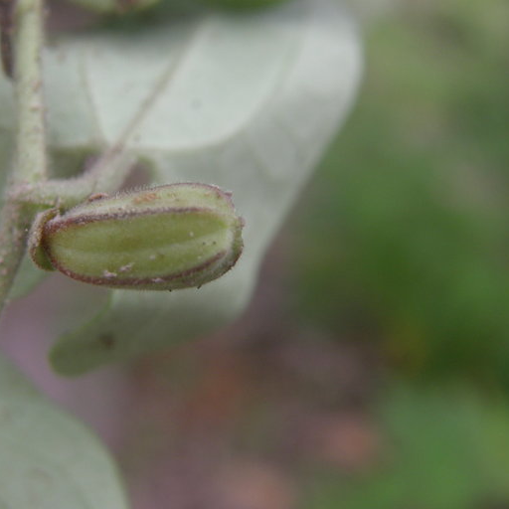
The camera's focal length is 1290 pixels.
What is the distance between the camera and the green seed capsule at (143, 238) (centimeters)? Round it.
=> 7 cm
What is the distance between the camera and pixel (107, 130) (centimeters)? Round it.
=> 10 cm
What is the distance between the camera and pixel (169, 254) (centimeters)? Round it.
=> 7 cm
